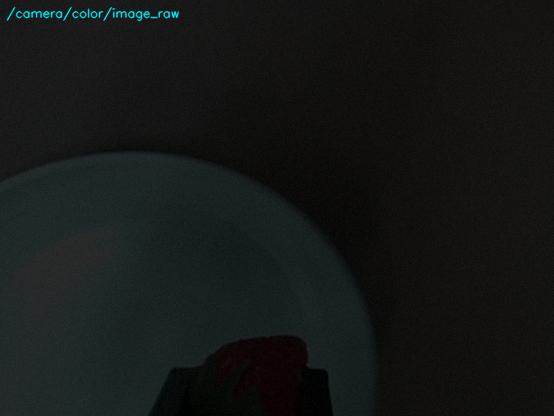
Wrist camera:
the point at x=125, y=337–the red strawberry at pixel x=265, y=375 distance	0.115 m
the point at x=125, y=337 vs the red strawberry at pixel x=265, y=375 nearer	the red strawberry at pixel x=265, y=375
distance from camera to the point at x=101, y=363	0.237 m
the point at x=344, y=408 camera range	0.244 m
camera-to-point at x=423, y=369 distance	0.269 m
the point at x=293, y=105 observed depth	0.234 m
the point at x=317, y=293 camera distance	0.237 m
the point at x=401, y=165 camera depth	0.247 m
